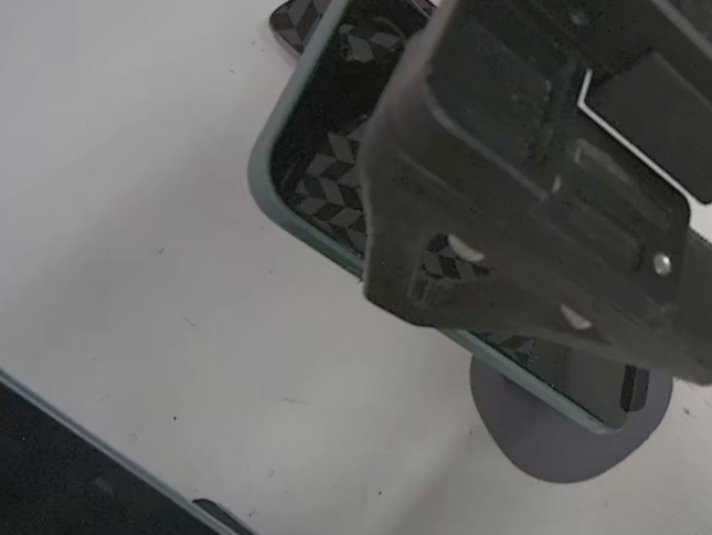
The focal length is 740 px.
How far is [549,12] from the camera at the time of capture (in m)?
0.085

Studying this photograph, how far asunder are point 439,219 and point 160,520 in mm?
138

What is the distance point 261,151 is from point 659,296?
10.5 centimetres

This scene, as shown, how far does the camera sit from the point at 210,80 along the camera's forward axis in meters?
0.435

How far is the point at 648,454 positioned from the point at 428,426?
91mm

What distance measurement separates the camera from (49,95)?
0.449m

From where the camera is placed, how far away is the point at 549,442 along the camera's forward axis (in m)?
0.308

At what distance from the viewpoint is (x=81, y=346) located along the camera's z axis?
38.1 cm

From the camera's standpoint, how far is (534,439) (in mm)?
310

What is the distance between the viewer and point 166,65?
0.445 m

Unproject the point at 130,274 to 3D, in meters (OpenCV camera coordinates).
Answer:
(-0.091, 0.002, 0.392)

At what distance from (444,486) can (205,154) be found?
197mm

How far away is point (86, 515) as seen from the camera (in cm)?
21.0

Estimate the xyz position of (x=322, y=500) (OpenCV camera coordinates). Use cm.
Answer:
(-0.8, 8.5, 32.5)

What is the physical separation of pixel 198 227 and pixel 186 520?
7.72 inches

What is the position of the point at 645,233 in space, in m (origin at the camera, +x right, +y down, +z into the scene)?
(0.040, -0.004, 0.100)

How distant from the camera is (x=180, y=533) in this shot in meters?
0.217

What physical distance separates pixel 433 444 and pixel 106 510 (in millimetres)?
141
